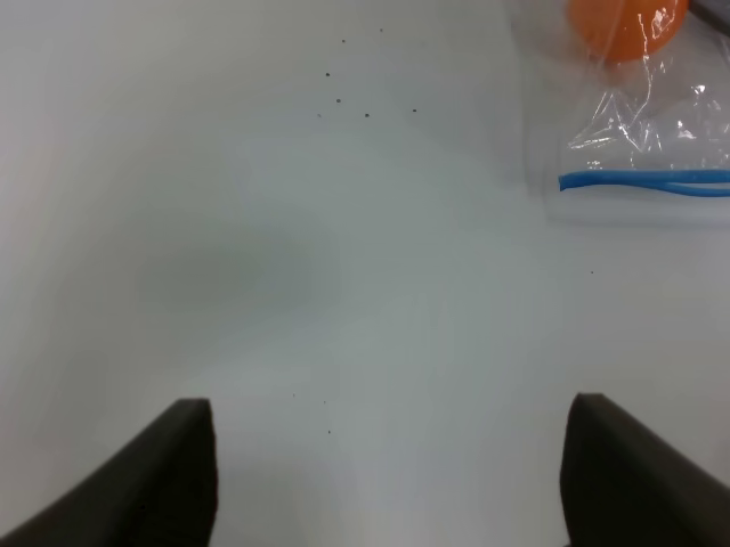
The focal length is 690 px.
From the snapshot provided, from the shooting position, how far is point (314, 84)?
13.85 inches

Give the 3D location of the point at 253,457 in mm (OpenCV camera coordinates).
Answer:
(-50, 86, 319)

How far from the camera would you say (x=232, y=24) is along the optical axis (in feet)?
1.170

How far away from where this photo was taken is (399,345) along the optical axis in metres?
0.331

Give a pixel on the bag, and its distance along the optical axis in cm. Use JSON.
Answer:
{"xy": [639, 125], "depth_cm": 35.3}

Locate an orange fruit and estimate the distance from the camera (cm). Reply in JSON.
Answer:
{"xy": [625, 24], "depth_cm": 34.1}

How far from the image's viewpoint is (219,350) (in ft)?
1.072

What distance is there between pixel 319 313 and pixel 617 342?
144 millimetres

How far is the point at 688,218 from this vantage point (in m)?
0.348

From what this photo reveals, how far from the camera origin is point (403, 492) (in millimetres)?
318

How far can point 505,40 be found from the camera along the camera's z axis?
36.0cm

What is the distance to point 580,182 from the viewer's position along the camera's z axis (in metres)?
0.347

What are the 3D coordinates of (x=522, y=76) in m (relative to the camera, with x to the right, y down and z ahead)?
(0.081, -0.099, 0.357)

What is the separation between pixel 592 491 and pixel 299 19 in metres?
0.307

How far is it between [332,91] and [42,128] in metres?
0.143

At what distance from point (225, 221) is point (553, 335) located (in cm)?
16.8
